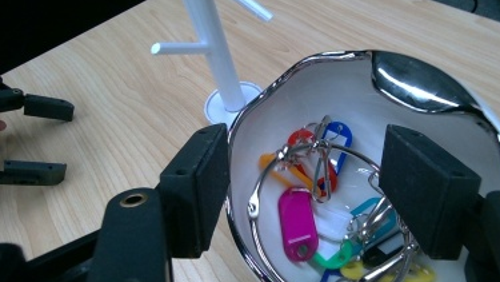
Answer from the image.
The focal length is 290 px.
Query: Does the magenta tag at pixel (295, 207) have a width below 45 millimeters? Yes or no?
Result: yes
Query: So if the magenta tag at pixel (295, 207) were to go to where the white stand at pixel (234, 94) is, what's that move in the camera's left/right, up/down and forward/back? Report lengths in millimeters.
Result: left 49, then up 80, then forward 69
